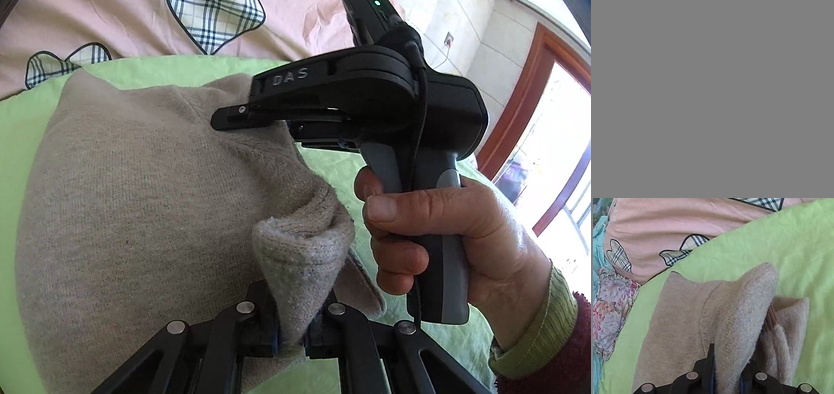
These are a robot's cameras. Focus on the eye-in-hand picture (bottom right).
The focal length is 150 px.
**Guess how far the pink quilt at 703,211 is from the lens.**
approximately 311mm

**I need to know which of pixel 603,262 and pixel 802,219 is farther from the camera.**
pixel 603,262

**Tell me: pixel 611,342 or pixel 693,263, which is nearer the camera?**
pixel 693,263

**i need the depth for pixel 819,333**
approximately 118mm

